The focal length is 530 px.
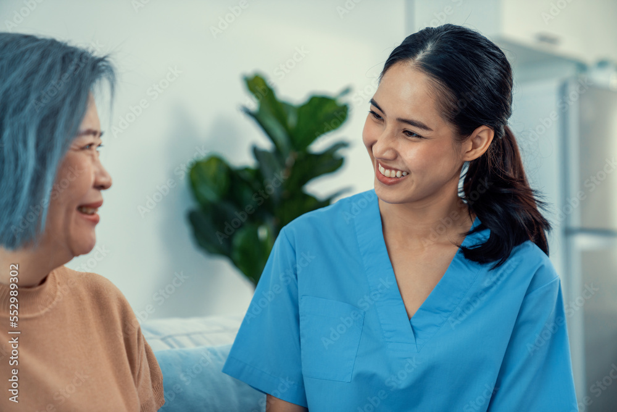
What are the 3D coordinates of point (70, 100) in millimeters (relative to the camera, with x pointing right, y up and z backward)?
(-287, 127, -645)

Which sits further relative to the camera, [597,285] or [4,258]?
[597,285]

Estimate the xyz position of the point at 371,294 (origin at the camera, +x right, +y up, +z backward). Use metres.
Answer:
(0.13, -0.18, -1.10)

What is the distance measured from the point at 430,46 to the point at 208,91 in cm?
158

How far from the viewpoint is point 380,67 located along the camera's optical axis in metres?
3.21

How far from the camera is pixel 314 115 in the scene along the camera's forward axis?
2311 millimetres

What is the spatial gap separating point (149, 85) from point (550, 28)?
86.7 inches

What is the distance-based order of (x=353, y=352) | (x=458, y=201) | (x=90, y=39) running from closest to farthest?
(x=353, y=352)
(x=458, y=201)
(x=90, y=39)

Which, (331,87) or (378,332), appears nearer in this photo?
(378,332)

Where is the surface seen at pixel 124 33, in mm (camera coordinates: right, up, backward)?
(-744, 698, -2168)

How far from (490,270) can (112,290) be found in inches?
28.7

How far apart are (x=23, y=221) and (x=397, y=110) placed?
67 centimetres

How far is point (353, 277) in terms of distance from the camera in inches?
44.3

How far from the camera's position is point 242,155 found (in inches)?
103

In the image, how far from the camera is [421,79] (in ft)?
3.38

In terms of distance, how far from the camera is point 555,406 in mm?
1024

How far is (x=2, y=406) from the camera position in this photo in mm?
629

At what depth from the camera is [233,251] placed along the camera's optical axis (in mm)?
2330

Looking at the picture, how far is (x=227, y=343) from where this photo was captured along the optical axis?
1245 mm

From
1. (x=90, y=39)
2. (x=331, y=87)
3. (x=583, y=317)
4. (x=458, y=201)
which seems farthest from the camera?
(x=331, y=87)

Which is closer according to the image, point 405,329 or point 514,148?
point 405,329

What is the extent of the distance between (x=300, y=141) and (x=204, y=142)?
1.53 feet

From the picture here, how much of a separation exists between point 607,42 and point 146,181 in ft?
9.61
